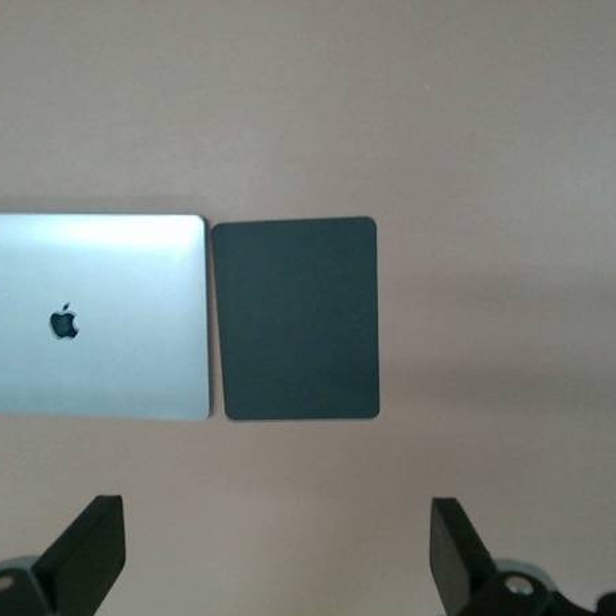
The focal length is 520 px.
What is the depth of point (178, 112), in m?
0.498
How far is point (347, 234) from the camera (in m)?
0.512
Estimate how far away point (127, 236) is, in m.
0.514
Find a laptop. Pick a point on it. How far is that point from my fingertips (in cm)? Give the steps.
Where the fingertips would meet: pixel (276, 525), depth ≈ 16.4 cm
Laptop: pixel (58, 315), depth ≈ 53.6 cm
Ahead = object depth - fingertip depth = 53.6 - 16.4 = 37.2 cm
Right of the fingertips ≈ -24.9 cm
Down from the fingertips ≈ -7.6 cm
Straight-line distance = √(ahead² + right² + down²) = √(37.2² + (-24.9)² + (-7.6)²) = 45.4 cm
